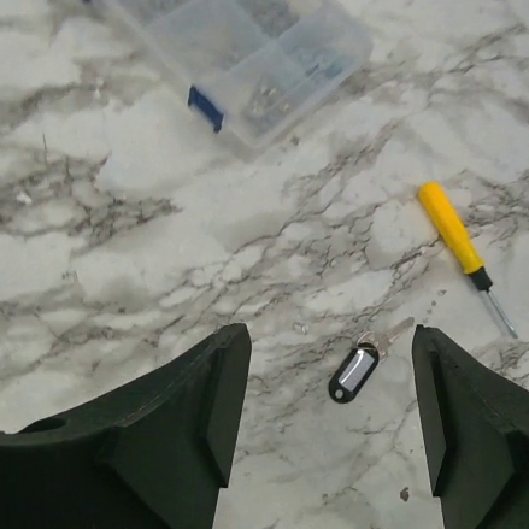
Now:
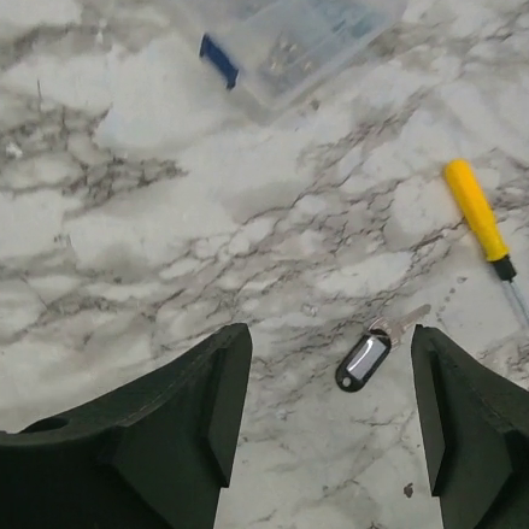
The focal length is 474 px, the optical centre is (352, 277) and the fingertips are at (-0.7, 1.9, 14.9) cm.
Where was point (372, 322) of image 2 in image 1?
[360, 337]
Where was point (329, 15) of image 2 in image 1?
[303, 60]
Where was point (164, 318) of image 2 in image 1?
[166, 343]
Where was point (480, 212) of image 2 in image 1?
[454, 229]
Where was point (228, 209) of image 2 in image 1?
[220, 239]
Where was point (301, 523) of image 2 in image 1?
out of view
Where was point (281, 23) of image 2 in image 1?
[260, 71]
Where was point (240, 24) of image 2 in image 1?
[224, 74]
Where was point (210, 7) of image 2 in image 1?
[196, 61]
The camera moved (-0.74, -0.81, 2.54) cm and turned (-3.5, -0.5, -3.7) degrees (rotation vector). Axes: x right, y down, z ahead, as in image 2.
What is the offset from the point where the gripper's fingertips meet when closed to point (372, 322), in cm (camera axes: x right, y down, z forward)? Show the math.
Same point in image 1: (360, 337)
Lens distortion: small
Without the rotation = (360, 337) rotated by (3.5, 0.5, 3.7) degrees = (361, 308)
Shift in y = 308 - 322 = -14 px
Pixels from centre = 308 - 277 = 31 px
Depth = (focal length * move down - pixels from centre * move ahead) / shift = (474 * (-0.81) - 31 * 2.54) / (-14) = (-383.94 - 78.74) / (-14) = -462.68 / (-14) = 33.0 cm
Right of the camera = (x - centre x) * depth / focal length = (372 - 352) * 33.0 / 474 = 1.4 cm
Down from the camera = (y - centre y) * depth / focal length = (322 - 277) * 33.0 / 474 = 3.1 cm
Offset = (right, down, depth) - fingertips = (1.4, 3.1, 33.0) - (-0.7, 1.9, 14.9) = (2.1, 1.2, 18.1) cm
If I closed now, would that point be between the fingertips? no
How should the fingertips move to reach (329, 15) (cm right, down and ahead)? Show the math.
Same point in image 1: (303, 60)
Lens distortion: small
Without the rotation = (303, 60) rotated by (3.5, 0.5, 3.7) degrees = (321, 21)
Shift in x = 321 - 329 = -8 px, too small to triangulate
Depth by eye ≈ 30.1 cm
Right of the camera ≈ -1.5 cm
Down from the camera ≈ -16.8 cm
Offset = (right, down, depth) - fingertips = (-1.5, -16.8, 30.1) - (-0.7, 1.9, 14.9) = (-0.8, -18.7, 15.2) cm
If I closed now, would that point be between the fingertips? no
